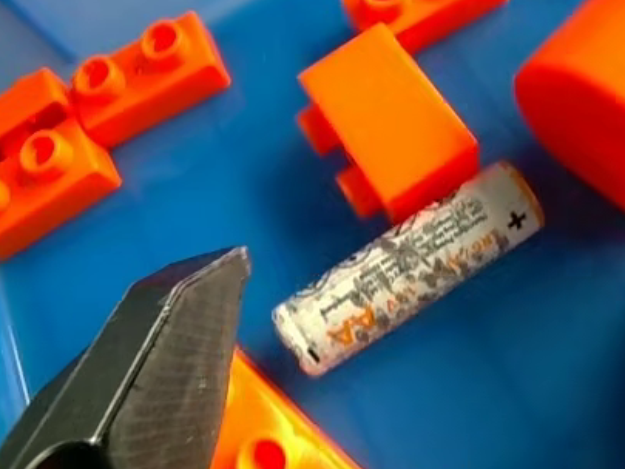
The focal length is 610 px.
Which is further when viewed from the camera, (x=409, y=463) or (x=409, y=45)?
(x=409, y=45)

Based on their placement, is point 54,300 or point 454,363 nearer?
point 454,363

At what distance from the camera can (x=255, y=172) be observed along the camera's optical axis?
132 mm

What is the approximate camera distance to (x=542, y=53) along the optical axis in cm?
9.0

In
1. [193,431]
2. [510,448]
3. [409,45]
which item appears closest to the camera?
[193,431]

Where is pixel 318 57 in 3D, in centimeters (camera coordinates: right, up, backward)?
(0.2, 4.0, -13.6)

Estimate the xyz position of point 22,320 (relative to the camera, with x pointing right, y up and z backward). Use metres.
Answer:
(-0.061, -0.018, -0.133)

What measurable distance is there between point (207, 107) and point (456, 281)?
0.07 m

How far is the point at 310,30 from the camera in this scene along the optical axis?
139 millimetres

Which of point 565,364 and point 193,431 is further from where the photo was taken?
point 565,364

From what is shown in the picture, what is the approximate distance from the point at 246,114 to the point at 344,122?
0.03 meters

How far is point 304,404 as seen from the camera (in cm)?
11.0

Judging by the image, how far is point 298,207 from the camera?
126mm

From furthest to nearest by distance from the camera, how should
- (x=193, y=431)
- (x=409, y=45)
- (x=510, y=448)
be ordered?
(x=409, y=45), (x=510, y=448), (x=193, y=431)

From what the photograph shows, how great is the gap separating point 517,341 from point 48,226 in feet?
0.33

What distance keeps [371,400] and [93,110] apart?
3.35 inches

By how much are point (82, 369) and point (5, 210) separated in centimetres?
7.9

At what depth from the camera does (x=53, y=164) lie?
5.04 inches

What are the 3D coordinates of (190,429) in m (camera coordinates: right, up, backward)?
(-0.014, -0.023, -0.075)

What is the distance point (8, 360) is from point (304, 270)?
0.06m

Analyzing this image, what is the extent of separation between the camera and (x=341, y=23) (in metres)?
0.14

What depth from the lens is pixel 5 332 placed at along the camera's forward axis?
131 mm

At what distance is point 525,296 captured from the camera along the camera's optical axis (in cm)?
10.6
